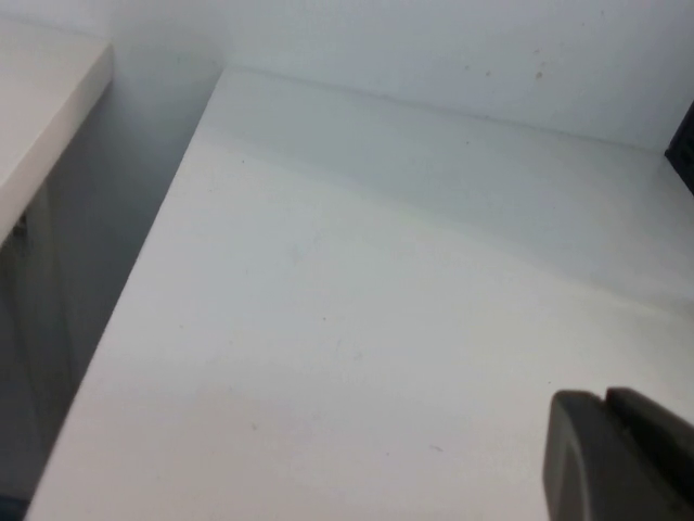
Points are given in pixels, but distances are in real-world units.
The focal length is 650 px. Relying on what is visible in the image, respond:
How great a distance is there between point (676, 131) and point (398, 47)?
26.3 cm

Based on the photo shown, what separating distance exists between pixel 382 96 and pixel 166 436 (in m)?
0.40

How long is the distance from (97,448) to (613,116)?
0.52 meters

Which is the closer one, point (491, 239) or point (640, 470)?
point (640, 470)

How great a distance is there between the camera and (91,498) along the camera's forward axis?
0.819 ft

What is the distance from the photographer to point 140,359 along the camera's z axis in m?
0.31

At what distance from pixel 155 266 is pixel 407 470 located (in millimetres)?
174

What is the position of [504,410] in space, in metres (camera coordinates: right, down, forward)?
(0.079, 0.070, 0.323)

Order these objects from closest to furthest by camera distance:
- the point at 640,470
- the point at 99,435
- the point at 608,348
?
the point at 640,470, the point at 99,435, the point at 608,348

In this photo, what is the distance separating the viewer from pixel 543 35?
0.55m

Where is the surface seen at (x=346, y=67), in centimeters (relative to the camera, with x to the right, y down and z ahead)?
(0.3, -17.6, 57.2)

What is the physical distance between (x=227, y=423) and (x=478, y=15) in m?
0.41

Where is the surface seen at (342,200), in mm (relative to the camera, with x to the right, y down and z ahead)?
(-1, -47, 445)

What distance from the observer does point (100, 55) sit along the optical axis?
1.794ft

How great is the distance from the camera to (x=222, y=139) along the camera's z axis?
479 mm

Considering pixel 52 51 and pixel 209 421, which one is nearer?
pixel 209 421

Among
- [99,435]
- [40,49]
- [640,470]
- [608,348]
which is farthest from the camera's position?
[40,49]

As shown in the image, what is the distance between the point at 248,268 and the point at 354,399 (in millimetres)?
105

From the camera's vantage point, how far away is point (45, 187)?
59.7 centimetres

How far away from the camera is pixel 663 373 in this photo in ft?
1.19

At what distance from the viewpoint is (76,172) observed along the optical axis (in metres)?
0.65

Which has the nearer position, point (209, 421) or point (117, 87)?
point (209, 421)

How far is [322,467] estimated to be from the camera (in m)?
0.28
